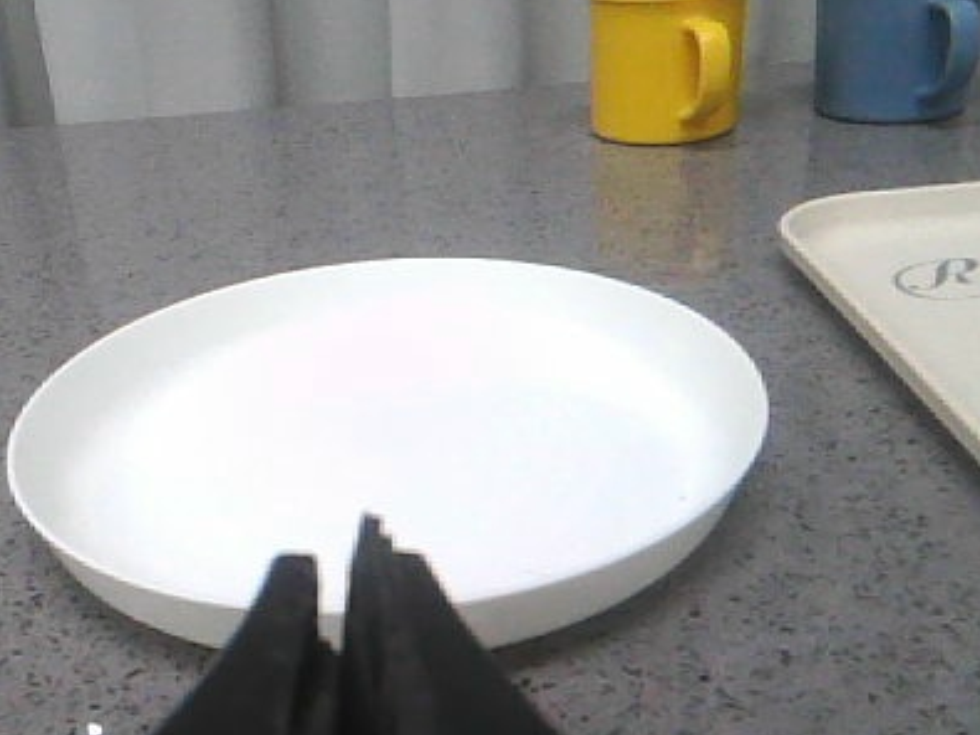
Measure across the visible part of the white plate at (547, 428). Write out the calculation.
Real size: about 17.4 cm
Edges: (8, 451), (755, 451)
Apparent size = 755 - 8 = 747 px
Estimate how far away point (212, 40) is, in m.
0.695
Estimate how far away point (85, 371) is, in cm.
34.3
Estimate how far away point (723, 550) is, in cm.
26.5
